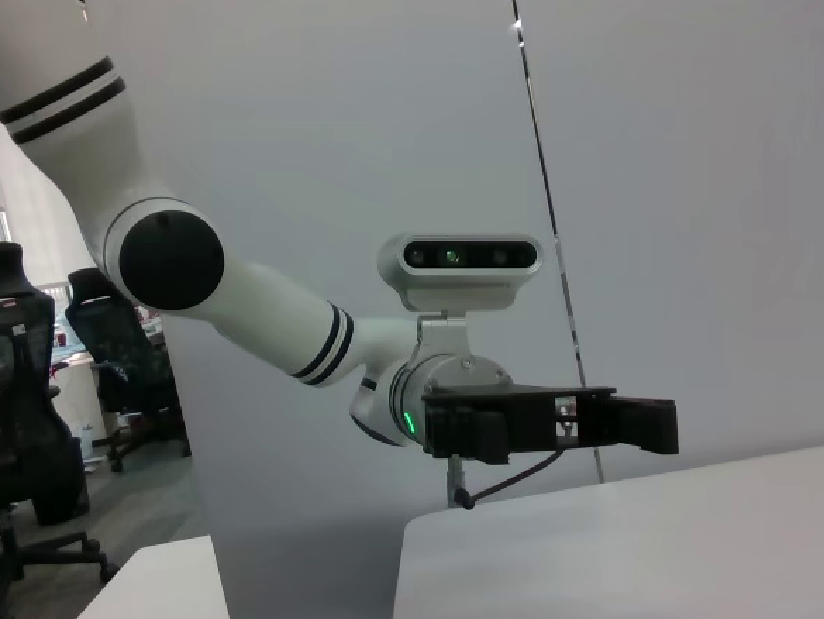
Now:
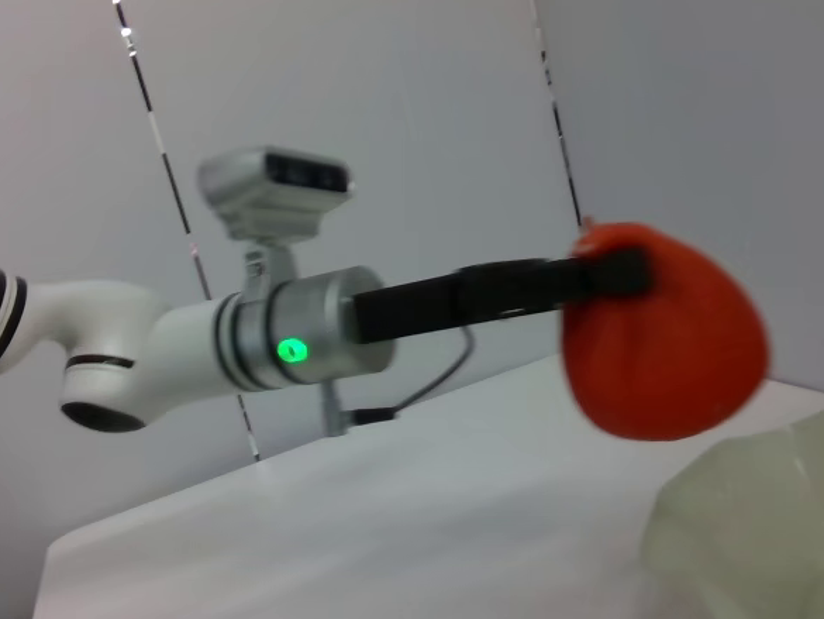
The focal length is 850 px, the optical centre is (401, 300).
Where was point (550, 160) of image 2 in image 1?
out of view
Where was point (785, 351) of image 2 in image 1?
out of view
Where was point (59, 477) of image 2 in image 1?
[419, 464]
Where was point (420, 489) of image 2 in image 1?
[792, 553]
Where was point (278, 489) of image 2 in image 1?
[627, 519]
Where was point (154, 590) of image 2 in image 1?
[507, 595]
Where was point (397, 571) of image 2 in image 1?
out of view
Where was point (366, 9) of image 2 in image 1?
[776, 26]
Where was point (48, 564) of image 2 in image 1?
[406, 544]
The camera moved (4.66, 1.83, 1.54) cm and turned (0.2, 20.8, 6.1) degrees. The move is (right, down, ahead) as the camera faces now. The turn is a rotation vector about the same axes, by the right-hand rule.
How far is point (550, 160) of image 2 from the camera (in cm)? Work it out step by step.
Same point in image 1: out of view, so can't triangulate
Estimated depth ≈ 91.4 cm
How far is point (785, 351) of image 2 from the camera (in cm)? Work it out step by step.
Same point in image 1: out of view, so can't triangulate
Estimated depth ≈ 68.7 cm
